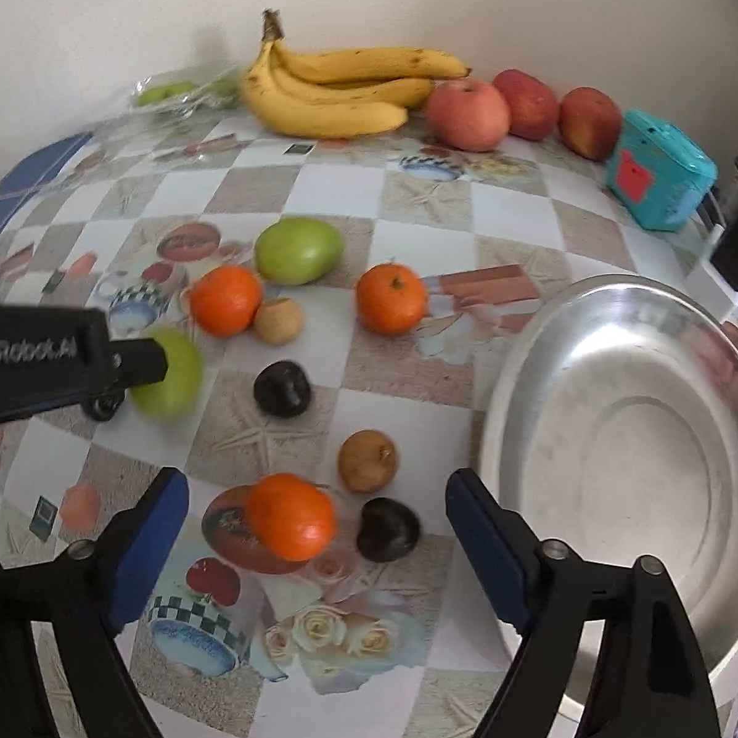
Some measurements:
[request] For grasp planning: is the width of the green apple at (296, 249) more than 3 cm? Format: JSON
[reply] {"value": true}
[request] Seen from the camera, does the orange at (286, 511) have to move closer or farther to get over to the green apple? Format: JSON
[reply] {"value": "farther"}
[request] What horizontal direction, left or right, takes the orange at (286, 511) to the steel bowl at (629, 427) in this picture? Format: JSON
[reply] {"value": "right"}
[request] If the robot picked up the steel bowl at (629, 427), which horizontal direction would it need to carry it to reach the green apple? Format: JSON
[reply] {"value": "left"}
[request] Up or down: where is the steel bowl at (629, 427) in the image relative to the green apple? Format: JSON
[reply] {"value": "down"}
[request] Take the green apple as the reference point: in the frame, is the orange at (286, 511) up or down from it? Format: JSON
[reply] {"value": "down"}
